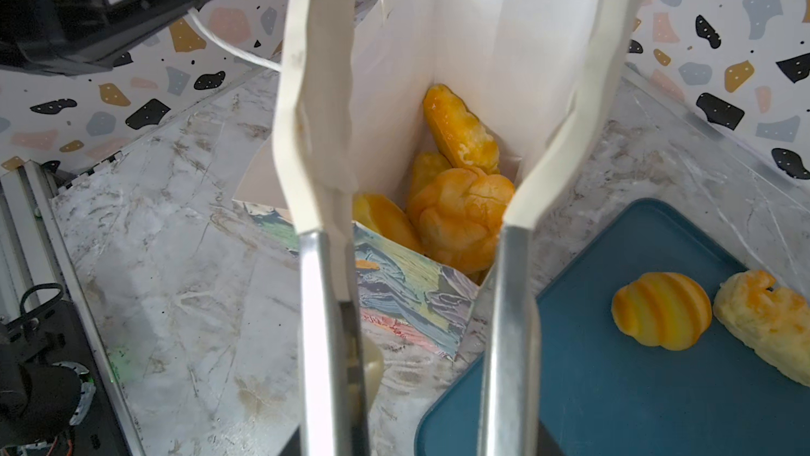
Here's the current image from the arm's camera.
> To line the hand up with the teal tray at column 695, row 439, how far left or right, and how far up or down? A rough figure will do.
Right 25 centimeters, down 24 centimeters
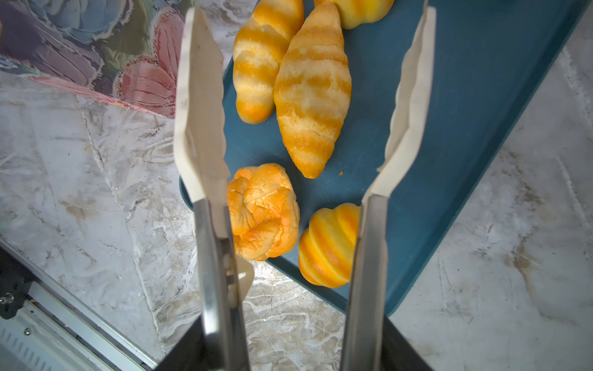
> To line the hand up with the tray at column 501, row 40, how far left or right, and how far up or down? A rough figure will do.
Right 19 centimeters, up 11 centimeters
